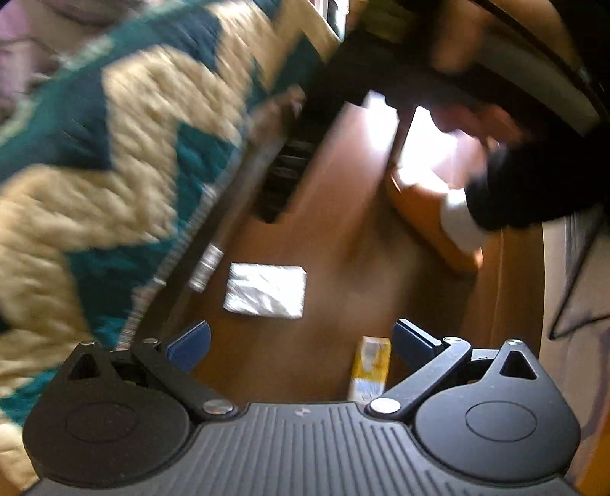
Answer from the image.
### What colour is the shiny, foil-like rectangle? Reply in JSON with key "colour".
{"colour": "silver"}

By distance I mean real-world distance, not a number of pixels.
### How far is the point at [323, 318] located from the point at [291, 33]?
around 462 millimeters

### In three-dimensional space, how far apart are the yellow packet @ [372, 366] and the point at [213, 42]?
around 457 millimeters

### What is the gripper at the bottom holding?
Nothing

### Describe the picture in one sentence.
A black gripper faces a brown surface with two small flat items on it, beside a zigzag-patterned quilt, while a person's hand holds a dark device above.

